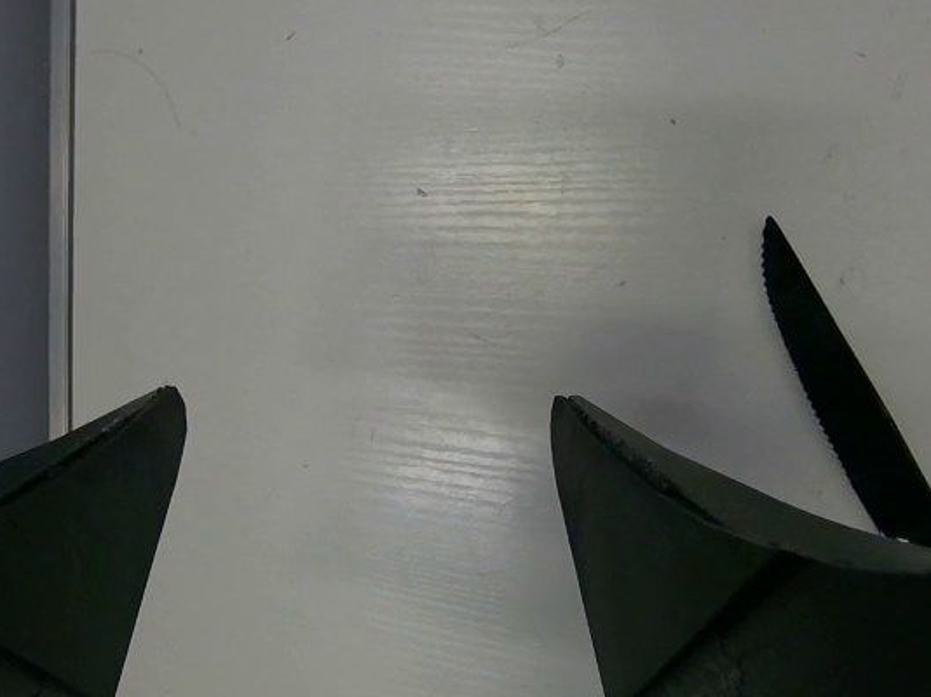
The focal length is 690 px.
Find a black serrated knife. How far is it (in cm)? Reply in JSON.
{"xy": [891, 487], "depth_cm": 21.4}
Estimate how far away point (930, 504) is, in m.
0.211
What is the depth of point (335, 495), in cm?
26.6
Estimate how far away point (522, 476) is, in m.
0.247
